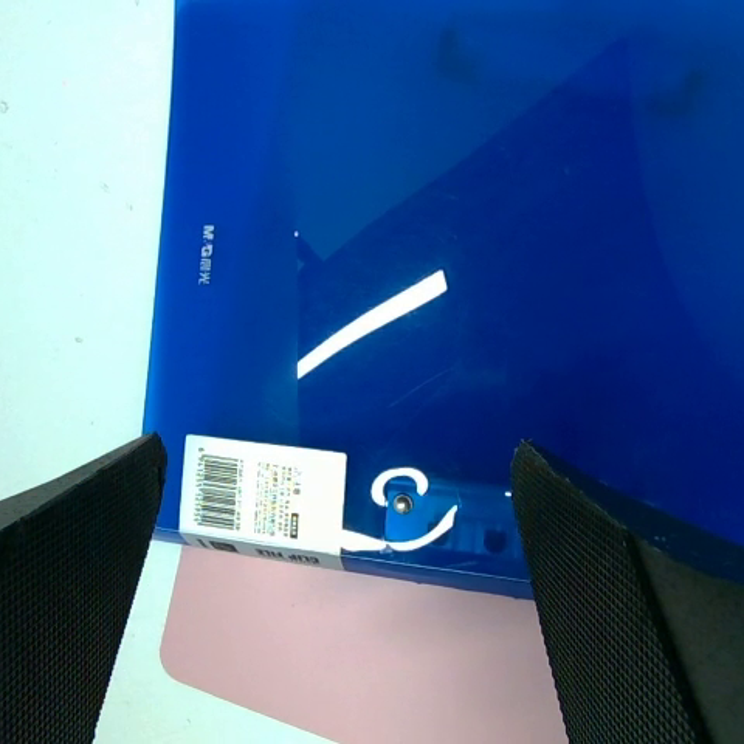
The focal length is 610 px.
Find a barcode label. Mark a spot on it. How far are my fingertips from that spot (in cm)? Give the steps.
Where the fingertips would meet: pixel (333, 448), depth ≈ 14.9 cm
Barcode label: pixel (220, 473), depth ≈ 25.2 cm
Forward = object depth - fingertip depth = 25.2 - 14.9 = 10.3 cm
Right of the fingertips ≈ -5.1 cm
Down from the fingertips ≈ 2.3 cm
Total distance = √(forward² + right² + down²) = √(10.3² + (-5.1)² + 2.3²) = 11.7 cm
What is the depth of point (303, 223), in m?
0.248
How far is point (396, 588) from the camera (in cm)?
25.5
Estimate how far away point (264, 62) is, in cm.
24.9
